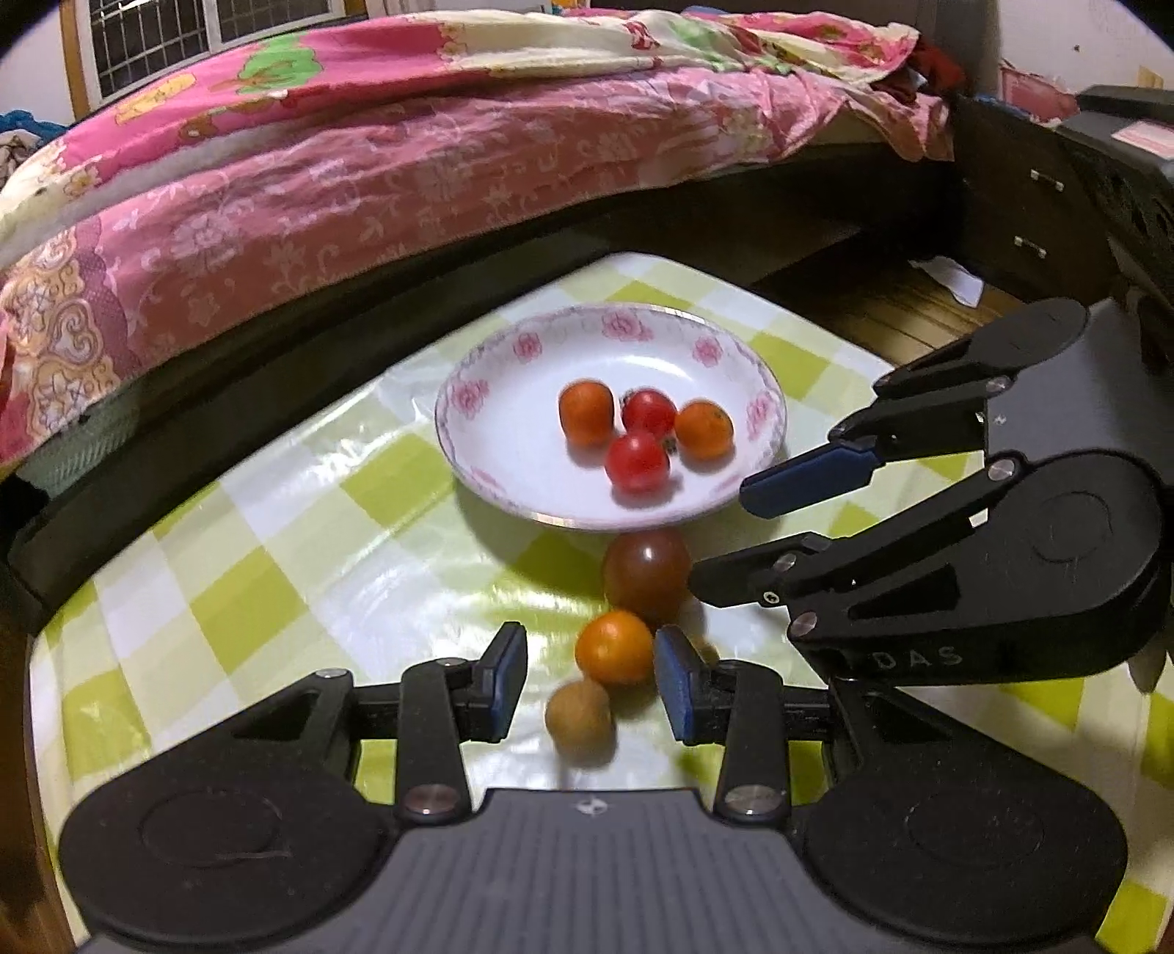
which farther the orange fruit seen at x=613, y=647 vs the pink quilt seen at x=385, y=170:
pink quilt
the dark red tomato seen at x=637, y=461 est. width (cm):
3.0
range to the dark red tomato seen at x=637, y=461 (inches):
9.8
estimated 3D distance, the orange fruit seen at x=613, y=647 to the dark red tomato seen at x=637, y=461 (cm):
9.3
